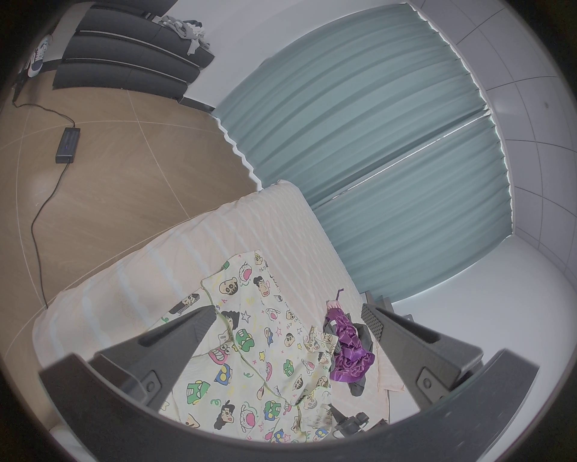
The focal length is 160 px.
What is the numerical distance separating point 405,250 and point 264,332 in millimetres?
1813

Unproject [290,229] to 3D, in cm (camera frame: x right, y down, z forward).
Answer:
(1.2, -0.8, 76.4)

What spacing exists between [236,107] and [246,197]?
1.457 meters

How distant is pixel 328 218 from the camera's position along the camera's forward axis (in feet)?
5.298

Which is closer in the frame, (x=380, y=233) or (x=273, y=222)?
(x=273, y=222)

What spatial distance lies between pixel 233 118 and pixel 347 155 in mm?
1299

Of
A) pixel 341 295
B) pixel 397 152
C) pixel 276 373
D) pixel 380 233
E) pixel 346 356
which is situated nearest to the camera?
pixel 276 373

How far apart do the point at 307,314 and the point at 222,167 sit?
4.231ft

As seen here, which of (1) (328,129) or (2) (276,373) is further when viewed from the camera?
(1) (328,129)

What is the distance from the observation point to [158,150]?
0.722 meters

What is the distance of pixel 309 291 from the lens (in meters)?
0.628

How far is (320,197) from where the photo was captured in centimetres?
155.6

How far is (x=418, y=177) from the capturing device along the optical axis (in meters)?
1.196

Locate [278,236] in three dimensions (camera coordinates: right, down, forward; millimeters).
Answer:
(-38, 24, 634)

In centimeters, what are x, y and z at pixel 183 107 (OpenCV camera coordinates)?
(-100.0, -118.1, 106.7)

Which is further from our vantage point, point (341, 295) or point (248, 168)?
point (248, 168)

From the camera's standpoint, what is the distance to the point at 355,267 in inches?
68.99

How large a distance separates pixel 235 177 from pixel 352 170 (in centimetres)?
110.8

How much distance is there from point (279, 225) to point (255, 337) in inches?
18.06

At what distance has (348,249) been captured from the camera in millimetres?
1688

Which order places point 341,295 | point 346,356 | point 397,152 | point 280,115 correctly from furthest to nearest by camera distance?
point 280,115 > point 397,152 > point 341,295 > point 346,356

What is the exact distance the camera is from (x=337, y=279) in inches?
39.87

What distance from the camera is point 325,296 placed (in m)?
0.740
